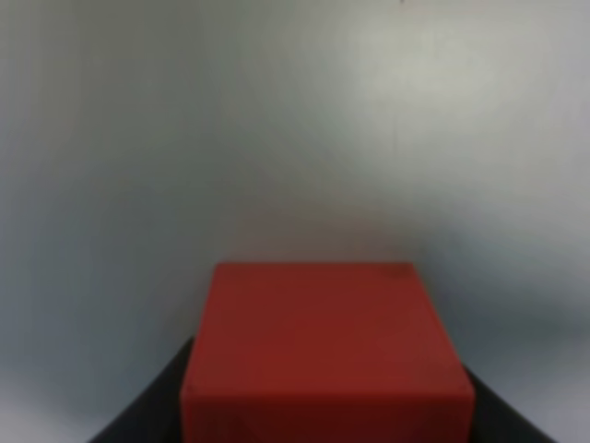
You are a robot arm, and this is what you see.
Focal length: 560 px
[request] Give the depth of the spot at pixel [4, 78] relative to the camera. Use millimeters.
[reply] 102 millimeters
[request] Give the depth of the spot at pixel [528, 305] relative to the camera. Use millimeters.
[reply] 123 millimeters
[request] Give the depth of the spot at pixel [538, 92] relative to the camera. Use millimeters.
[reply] 106 millimeters
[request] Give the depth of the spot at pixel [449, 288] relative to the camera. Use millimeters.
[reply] 121 millimeters
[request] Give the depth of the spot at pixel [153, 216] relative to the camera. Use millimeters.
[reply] 113 millimeters
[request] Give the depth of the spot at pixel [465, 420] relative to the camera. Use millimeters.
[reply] 80 millimeters
